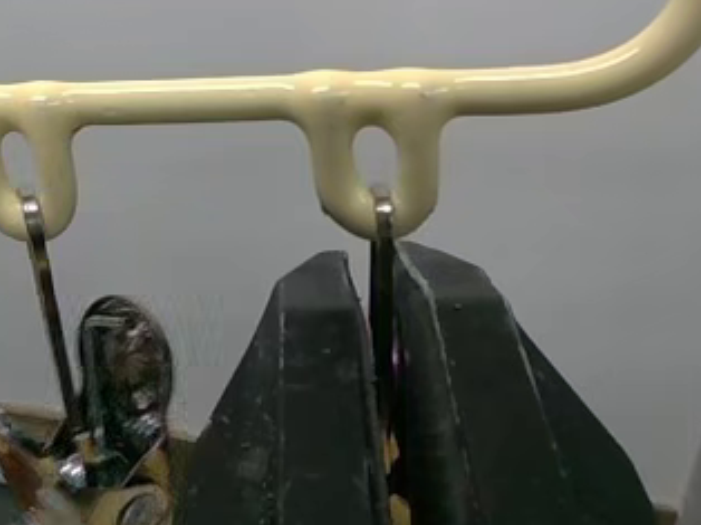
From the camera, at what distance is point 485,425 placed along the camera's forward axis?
7.1 centimetres

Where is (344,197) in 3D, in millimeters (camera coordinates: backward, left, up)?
(-110, 1, 8)

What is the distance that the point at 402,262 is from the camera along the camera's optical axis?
95 millimetres

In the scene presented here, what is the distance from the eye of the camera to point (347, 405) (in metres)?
0.072

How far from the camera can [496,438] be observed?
6.9cm

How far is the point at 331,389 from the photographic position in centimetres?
7.3

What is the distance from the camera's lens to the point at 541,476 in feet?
0.219

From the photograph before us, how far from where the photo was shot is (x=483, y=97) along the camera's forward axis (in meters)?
0.102

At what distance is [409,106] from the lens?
101mm

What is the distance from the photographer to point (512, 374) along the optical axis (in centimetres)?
7.6

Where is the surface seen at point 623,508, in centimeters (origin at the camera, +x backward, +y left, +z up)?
(-6.7, -2.0, -1.8)

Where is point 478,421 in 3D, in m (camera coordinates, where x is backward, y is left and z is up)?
(-0.071, -0.010, -0.012)
